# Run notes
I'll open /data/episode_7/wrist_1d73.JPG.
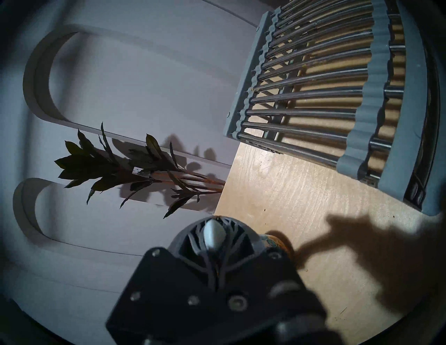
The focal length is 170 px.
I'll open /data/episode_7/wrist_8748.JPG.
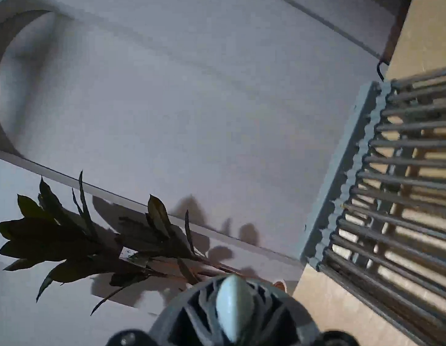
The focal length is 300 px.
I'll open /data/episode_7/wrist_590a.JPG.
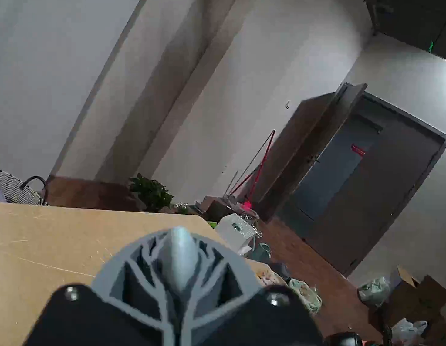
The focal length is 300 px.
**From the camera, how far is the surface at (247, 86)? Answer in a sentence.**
Looking through the camera, the surface at (247, 86) is about 2.43 metres away.

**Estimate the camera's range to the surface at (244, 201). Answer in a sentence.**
The range from the camera to the surface at (244, 201) is 4.07 metres.

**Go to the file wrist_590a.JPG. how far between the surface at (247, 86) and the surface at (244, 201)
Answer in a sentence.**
A straight line from the surface at (247, 86) to the surface at (244, 201) would be 1.97 metres long.

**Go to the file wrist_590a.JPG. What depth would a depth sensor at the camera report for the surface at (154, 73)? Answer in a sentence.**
The distance from the camera to the surface at (154, 73) is 1.95 metres.

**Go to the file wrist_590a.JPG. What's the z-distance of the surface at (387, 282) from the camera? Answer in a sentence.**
The distance from the camera to the surface at (387, 282) is 3.60 metres.

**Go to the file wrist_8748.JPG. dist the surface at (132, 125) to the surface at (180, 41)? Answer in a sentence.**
The straight-line distance between the surface at (132, 125) and the surface at (180, 41) is 0.50 metres.

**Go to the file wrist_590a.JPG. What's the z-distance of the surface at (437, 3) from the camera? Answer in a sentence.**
Judging by eye, the surface at (437, 3) is 4.06 metres from the camera.

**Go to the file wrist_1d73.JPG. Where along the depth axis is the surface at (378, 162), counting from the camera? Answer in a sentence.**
The camera sees the surface at (378, 162) at a depth of 0.14 metres.

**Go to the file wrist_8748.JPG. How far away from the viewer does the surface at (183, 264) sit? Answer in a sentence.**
The surface at (183, 264) appears at a camera distance of 1.31 metres.

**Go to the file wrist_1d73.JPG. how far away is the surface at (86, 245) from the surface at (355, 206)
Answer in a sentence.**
The segment joining the surface at (355, 206) and the surface at (86, 245) has a length of 2.29 metres.

